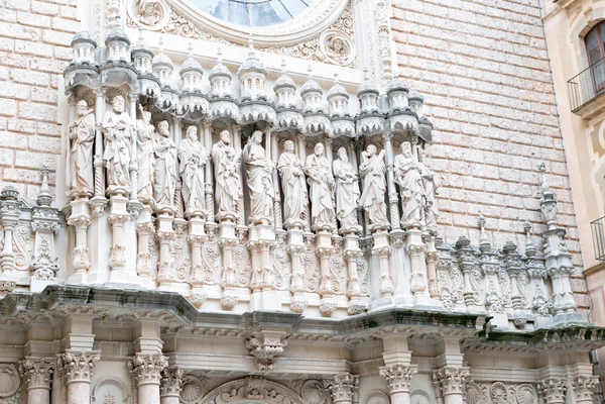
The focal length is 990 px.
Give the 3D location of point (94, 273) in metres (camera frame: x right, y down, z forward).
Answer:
(-2.53, 0.86, 12.02)

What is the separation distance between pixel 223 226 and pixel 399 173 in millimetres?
2813

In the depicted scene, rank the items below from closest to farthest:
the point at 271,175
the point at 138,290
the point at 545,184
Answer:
the point at 138,290 → the point at 271,175 → the point at 545,184

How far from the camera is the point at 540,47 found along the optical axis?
18.3 m

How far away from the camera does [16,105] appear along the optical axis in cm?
1315

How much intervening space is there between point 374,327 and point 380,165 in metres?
2.48

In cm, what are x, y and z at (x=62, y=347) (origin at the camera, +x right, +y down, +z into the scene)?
(-289, 175, 1190)

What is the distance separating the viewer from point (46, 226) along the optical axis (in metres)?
12.3

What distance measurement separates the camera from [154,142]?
13.2 meters

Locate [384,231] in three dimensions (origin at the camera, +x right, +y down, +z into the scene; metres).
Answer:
(1.17, 0.42, 14.13)

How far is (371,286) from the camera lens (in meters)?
14.2

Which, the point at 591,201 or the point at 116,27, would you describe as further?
the point at 591,201

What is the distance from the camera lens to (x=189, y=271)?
13.1 metres

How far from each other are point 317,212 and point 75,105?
363cm

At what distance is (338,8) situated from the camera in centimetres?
1616

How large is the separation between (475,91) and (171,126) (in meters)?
5.97

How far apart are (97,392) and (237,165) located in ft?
12.0

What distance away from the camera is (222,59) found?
48.2 feet

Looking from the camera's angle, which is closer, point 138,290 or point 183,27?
point 138,290

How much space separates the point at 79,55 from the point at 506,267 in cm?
734

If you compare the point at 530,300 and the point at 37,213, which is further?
the point at 530,300

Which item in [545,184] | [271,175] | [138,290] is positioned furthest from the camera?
[545,184]

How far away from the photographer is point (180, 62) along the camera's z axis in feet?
47.5
